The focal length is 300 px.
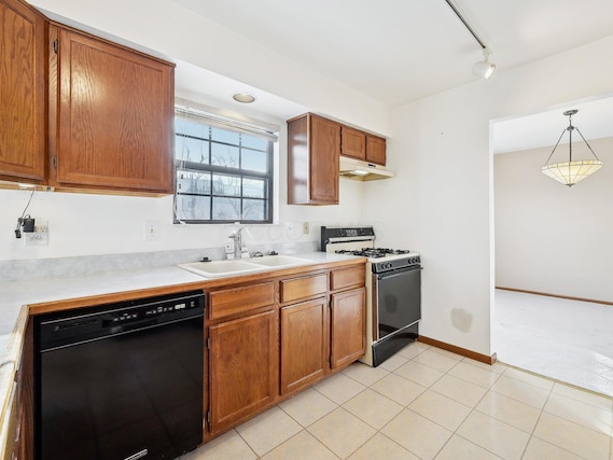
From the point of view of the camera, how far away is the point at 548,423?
1841 mm

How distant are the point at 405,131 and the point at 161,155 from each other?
251cm

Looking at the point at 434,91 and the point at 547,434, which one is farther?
the point at 434,91

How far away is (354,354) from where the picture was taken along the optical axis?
256 cm

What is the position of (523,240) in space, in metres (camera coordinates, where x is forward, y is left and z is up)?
(5.17, -3.88, -0.19)

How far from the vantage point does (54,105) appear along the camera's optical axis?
4.89 feet

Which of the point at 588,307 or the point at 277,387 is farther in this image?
the point at 588,307

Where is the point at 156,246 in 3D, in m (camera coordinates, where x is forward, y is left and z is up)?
(2.10, 1.04, -0.11)

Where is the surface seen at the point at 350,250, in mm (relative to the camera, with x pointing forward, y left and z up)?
(3213, -486, -222)

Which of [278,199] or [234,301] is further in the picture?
[278,199]

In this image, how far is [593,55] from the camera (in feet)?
6.84

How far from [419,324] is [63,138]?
326cm

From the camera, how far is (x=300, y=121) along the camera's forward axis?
8.86ft

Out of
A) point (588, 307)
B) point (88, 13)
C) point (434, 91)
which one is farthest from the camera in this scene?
point (588, 307)

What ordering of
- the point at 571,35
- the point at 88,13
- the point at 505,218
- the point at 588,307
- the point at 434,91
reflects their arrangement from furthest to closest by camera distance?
the point at 505,218, the point at 588,307, the point at 434,91, the point at 571,35, the point at 88,13

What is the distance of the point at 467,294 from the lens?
9.08ft

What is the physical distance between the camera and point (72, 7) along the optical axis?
150cm

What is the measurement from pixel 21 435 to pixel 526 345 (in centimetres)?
383

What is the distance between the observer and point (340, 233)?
314cm

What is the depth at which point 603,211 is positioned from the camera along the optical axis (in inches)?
172

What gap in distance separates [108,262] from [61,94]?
0.96m

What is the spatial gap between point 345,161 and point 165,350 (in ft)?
7.16

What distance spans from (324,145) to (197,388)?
83.4 inches
